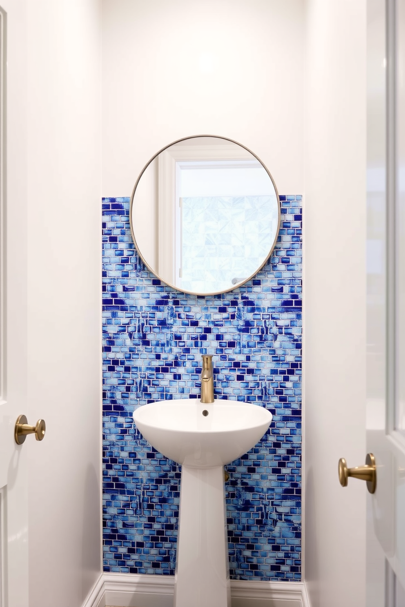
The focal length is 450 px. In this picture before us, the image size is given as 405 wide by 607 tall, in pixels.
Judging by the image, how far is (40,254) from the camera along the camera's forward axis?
130cm

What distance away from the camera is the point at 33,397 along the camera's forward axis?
1.25 m

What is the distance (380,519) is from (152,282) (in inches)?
54.8

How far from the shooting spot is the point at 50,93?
4.50 feet

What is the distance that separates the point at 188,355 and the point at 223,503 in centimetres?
59

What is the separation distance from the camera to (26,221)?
1007 millimetres

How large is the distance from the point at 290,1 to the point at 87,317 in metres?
1.55

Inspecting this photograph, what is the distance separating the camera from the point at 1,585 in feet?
2.84

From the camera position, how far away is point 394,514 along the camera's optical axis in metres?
0.58

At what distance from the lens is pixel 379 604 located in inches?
25.6

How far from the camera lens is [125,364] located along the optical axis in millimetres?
1897

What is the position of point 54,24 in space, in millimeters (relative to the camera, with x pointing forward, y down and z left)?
(1398, -877, 466)

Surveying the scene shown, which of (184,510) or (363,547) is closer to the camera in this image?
(363,547)

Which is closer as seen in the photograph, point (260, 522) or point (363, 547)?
point (363, 547)

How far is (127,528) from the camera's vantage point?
1.88 m

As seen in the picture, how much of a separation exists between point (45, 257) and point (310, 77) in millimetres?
1186

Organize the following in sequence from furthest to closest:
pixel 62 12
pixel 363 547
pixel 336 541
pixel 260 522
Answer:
1. pixel 260 522
2. pixel 62 12
3. pixel 336 541
4. pixel 363 547

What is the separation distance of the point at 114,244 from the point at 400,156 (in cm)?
148

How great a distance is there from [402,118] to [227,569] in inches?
62.1

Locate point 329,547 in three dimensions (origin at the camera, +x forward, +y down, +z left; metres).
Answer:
(1.30, 0.71, -0.37)

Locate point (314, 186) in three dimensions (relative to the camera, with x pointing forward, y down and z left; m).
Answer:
(1.59, -0.42, -0.40)

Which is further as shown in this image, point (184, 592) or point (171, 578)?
point (171, 578)

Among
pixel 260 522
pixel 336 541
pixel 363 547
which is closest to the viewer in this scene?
pixel 363 547
